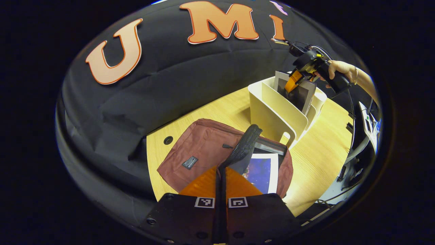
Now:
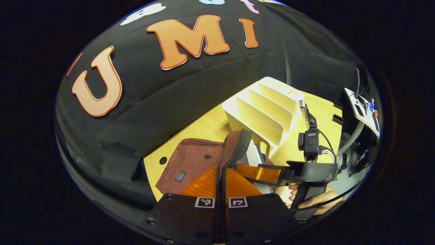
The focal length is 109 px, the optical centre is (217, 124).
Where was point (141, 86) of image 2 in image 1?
[162, 56]
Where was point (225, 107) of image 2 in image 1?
[250, 89]
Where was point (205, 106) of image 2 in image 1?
[223, 89]
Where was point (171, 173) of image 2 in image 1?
[178, 156]
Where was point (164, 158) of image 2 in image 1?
[170, 138]
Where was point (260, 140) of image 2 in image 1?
[284, 129]
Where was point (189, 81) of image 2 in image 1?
[214, 59]
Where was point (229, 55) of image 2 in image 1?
[257, 44]
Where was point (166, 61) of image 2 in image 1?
[194, 36]
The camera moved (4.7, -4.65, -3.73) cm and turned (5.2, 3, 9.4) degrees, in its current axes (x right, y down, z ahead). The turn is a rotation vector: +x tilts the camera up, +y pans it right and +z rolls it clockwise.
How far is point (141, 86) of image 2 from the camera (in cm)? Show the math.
In image 1: (162, 56)
Lens distortion: too large to triangulate
Estimated depth ~ 33.7 cm
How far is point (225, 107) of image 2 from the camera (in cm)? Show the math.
In image 1: (250, 89)
Lens distortion: too large to triangulate
Estimated depth ~ 42.1 cm
